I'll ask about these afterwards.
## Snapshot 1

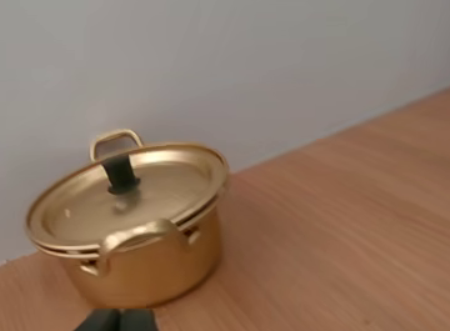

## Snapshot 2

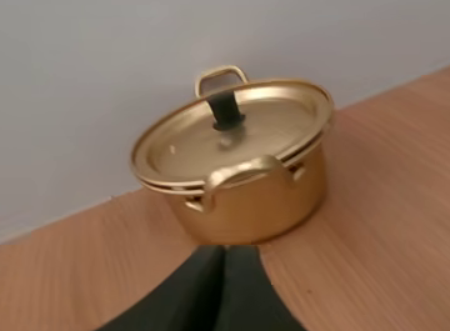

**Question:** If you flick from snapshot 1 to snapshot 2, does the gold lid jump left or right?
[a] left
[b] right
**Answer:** b

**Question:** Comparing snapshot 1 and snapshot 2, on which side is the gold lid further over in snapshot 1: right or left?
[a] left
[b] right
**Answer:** a

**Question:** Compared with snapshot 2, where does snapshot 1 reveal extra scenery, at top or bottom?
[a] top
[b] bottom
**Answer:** a

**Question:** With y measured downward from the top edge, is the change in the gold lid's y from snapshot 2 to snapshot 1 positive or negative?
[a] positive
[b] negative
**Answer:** a

